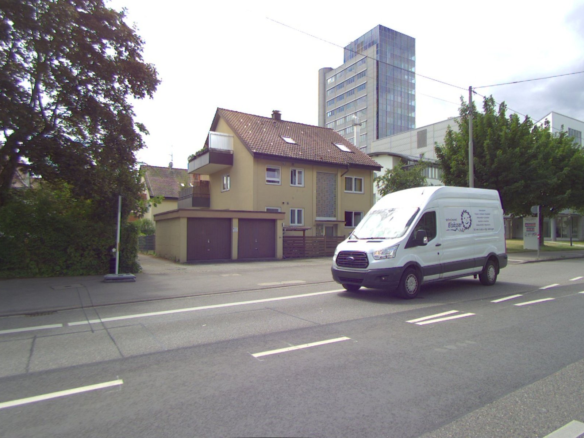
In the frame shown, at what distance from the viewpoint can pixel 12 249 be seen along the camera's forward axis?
11.0 m

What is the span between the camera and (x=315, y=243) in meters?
22.7

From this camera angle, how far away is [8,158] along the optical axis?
11.1m

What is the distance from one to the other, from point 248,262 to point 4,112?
11.2m

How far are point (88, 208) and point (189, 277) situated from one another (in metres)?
5.69

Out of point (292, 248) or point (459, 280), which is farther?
point (292, 248)

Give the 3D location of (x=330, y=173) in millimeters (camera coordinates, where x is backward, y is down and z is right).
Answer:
(-27480, -3339, 2844)

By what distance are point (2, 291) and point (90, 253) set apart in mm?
3226

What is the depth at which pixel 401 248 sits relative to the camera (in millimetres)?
8753

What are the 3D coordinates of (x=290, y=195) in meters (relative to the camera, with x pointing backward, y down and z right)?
(-25.42, -1.60, -0.15)

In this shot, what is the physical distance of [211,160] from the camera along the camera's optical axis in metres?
25.8

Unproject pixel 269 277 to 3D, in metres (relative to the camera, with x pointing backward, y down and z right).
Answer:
(-11.88, 1.87, -0.76)

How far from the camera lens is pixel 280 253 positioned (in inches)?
821

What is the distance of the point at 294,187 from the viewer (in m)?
25.6

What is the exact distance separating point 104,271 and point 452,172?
24035mm

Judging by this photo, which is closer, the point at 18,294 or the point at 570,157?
the point at 18,294

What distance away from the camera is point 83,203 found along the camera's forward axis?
1376 cm

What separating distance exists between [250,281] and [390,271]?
176 inches

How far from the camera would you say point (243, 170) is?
24653 mm

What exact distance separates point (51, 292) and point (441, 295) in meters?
9.46

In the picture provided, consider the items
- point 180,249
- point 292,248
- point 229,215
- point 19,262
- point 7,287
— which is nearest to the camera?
point 7,287

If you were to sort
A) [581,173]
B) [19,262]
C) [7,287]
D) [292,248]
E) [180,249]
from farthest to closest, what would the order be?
[581,173]
[292,248]
[180,249]
[19,262]
[7,287]

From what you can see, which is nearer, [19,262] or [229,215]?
[19,262]
